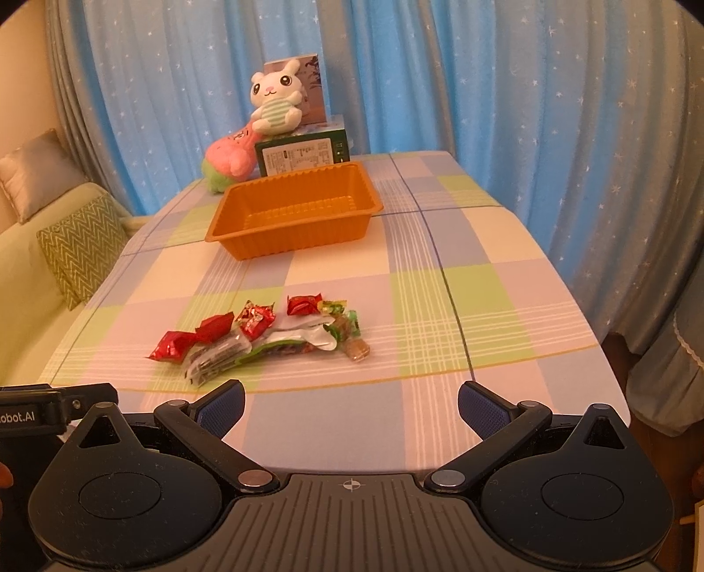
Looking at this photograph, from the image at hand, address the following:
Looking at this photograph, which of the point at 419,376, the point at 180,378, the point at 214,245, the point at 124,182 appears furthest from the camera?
the point at 124,182

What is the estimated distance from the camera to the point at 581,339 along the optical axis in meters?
0.311

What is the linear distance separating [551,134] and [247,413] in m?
1.025

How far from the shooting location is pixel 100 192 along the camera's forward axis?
1170 mm

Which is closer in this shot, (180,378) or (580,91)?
(180,378)

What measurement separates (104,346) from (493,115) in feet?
3.593

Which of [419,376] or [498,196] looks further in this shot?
[498,196]

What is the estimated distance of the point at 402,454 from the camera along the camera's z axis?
256 mm

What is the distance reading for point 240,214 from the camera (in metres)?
0.604

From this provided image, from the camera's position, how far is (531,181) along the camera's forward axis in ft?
2.774

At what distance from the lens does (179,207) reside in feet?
2.482

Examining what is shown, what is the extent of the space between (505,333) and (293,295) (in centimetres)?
27.0

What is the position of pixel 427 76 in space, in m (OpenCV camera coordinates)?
(0.211, -0.638, 0.743)

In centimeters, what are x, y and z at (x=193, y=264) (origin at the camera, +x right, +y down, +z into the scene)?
(-27.6, -6.9, 52.7)

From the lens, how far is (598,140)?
2.297 feet

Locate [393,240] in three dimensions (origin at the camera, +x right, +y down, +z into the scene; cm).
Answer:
(6.6, -10.1, 50.9)

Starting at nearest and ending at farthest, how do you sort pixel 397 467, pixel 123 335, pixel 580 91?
1. pixel 397 467
2. pixel 123 335
3. pixel 580 91

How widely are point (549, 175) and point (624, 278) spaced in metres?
0.475

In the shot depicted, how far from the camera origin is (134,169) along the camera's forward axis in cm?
121.5

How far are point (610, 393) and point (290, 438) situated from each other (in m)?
0.327

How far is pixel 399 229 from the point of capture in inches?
20.91

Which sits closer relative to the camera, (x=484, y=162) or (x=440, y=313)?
(x=440, y=313)

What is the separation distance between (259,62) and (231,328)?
0.947 metres
